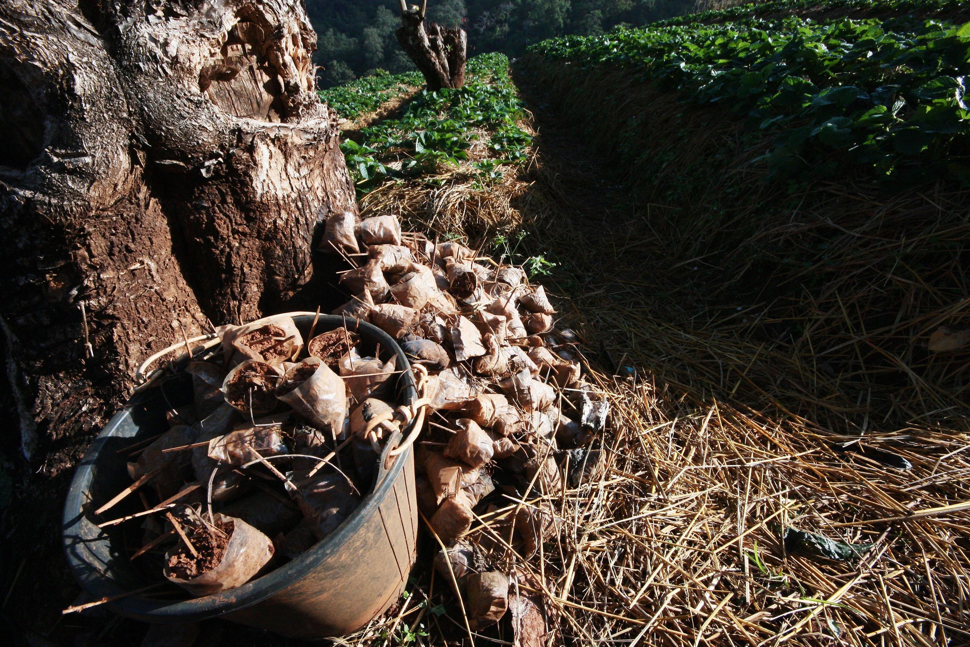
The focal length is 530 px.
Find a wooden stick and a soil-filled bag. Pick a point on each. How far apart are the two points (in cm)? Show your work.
Wooden stick: pixel (154, 509), depth ≈ 55.2 cm
Soil-filled bag: pixel (219, 558), depth ≈ 52.1 cm
Offset in the image plane ≈ 9.1 cm
Depth offset = 55.2 − 52.1 = 3.1 cm
Distance = √(offset in the image plane² + depth offset²) = √(9.1² + 3.1²) = 9.6 cm
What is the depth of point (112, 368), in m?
0.77
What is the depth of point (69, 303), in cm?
73.1
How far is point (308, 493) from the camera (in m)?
0.60
